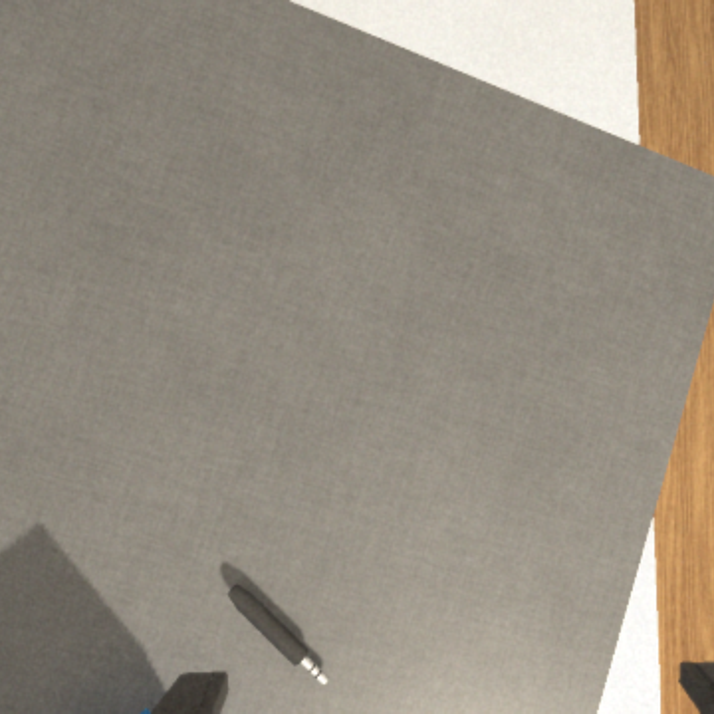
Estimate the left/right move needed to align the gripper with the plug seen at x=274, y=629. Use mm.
Left: 55 mm
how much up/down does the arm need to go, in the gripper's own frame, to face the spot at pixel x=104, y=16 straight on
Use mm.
Up: 166 mm
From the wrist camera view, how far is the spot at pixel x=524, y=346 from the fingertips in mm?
169 mm
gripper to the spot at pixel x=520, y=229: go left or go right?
Right
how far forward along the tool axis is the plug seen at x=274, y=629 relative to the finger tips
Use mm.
113 mm
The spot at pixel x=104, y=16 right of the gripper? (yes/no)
No
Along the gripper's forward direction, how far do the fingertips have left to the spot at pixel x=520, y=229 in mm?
167 mm
